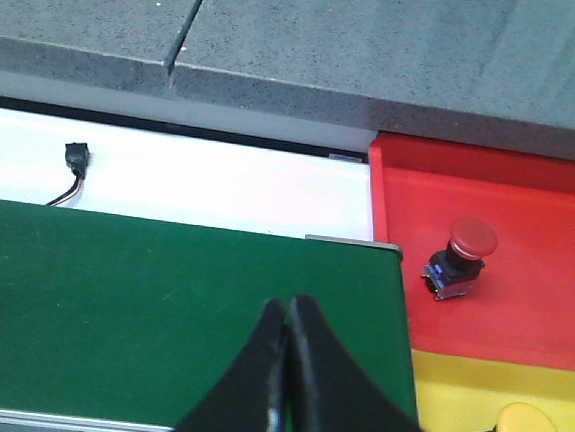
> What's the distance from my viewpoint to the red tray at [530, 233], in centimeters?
About 51.6 cm.
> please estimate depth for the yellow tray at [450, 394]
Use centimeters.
About 39.2 cm.
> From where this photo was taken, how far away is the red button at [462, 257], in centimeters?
About 40.5 cm.
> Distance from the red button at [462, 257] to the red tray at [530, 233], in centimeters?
About 15.6 cm.
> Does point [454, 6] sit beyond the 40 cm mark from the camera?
Yes.
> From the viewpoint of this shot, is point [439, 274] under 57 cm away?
Yes.
